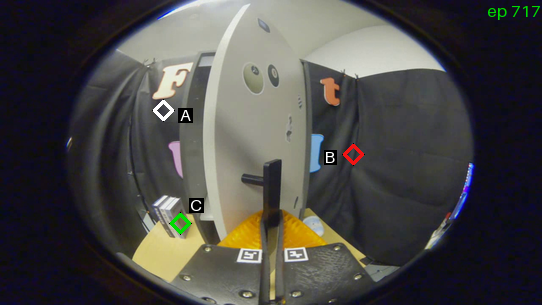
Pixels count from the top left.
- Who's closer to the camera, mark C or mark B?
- mark C
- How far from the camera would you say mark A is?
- 53.6 cm
